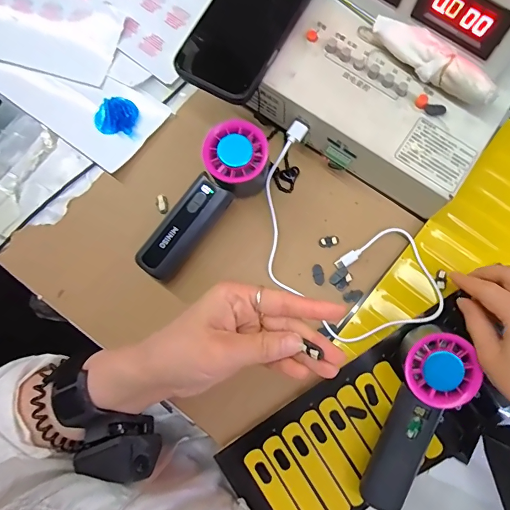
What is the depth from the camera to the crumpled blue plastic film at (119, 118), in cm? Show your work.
Edges: (94, 116), (139, 116)
True span parallel to the image plane ≈ 4.6 cm
Span in the image = 139 - 94 = 45 px
Focal length ≈ 390 px
Depth = focal length × true span / span in the image = 390 × 4.6 / 45 = 39.9 cm
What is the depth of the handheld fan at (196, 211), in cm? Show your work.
Edges: (254, 123), (161, 282)
True span parallel to the image plane ≈ 16.4 cm
Span in the image = √((254 - 161)² + (282 - 123)²) = 184 px
Depth = focal length × true span / span in the image = 390 × 16.4 / 184 = 34.8 cm
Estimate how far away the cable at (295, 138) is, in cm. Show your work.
Edges: (279, 153), (437, 317)
True span parallel to the image plane ≈ 21.6 cm
Span in the image = √((437 - 279)² + (317 - 153)²) = 228 px
Depth = focal length × true span / span in the image = 390 × 21.6 / 228 = 36.9 cm
